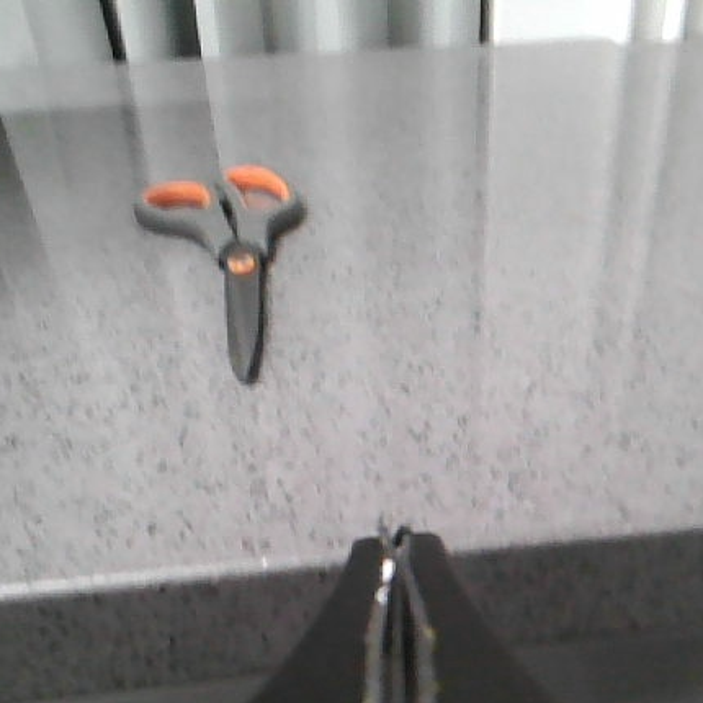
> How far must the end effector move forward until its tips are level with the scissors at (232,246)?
approx. 25.6 cm
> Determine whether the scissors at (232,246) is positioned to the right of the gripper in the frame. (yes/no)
no
